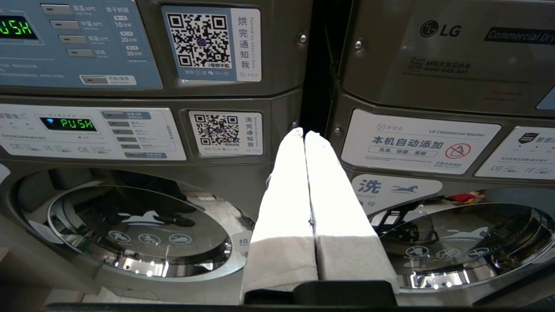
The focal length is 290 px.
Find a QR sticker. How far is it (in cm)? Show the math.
Location: (225, 131)
Opposite edges: (194, 134), (262, 132)
Size in the image = √((262 - 194)² + (134 - 132)²) = 68 px
Real size ≈ 10.0 cm
Distance from the camera = focal length · real size / size in the image = 290 · 10.0 / 68 = 42.6 cm
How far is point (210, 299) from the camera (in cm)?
104.2
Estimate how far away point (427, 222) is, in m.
0.602
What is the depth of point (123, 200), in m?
0.591
